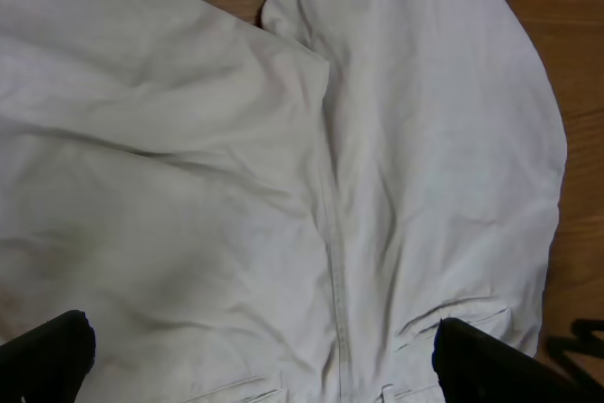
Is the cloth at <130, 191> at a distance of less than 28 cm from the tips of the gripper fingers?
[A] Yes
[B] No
A
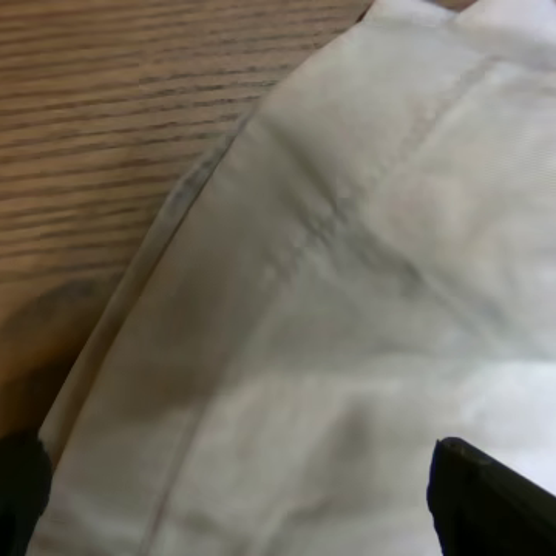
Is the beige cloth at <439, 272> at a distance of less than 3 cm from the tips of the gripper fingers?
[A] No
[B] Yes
A
